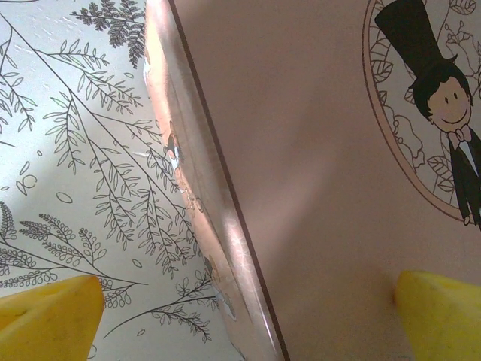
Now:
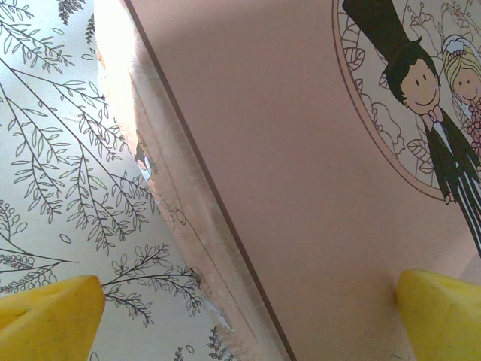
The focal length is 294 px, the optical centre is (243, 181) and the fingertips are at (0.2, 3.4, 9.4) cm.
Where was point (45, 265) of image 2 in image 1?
[121, 287]
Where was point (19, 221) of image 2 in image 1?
[100, 248]
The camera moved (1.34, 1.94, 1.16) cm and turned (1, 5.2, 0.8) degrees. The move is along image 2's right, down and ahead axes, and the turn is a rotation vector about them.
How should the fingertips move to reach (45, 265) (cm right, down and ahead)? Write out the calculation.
Same point in image 1: (121, 287)
Lens distortion: small
Without the rotation = (121, 287) rotated by (-1, -5.2, -0.8) degrees = (89, 300)
Parallax in x = 89 - 45 = 44 px
Pixels from centre = 89 - 243 = -154 px
Depth = (focal length × move right - pixels from centre × move ahead) / parallax = (294 × 1.34 - (-154) × 1.16) / 44 = (393.96 - (-178.64)) / 44 = 572.6 / 44 = 13.0 cm
Right of the camera ≈ -8.9 cm
Down from the camera ≈ 3.8 cm
Offset = (right, down, depth) - fingertips = (-8.9, 3.8, 13.0) - (0.2, 3.4, 9.4) = (-9.1, 0.4, 3.6) cm
Between the fingers? no
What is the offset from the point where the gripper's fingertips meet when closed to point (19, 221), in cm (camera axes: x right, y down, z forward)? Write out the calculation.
Same point in image 1: (100, 248)
Lens distortion: small
Without the rotation = (100, 248) rotated by (-1, -5.2, -0.8) degrees = (66, 259)
Parallax in x = 66 - 19 = 47 px
Pixels from centre = 66 - 243 = -177 px
Depth = (focal length × move right - pixels from centre × move ahead) / parallax = (294 × 1.34 - (-177) × 1.16) / 47 = (393.96 - (-205.32)) / 47 = 599.28 / 47 = 12.8 cm
Right of the camera = (x - centre x) × depth / focal length = (19 - 243) × 12.8 / 294 = -9.8 cm
Down from the camera = (y - centre y) × depth / focal length = (221 - 181) × 12.8 / 294 = 1.7 cm
Offset = (right, down, depth) - fingertips = (-9.8, 1.7, 12.8) - (0.2, 3.4, 9.4) = (-10.0, -1.7, 3.4) cm
Between the fingers? no
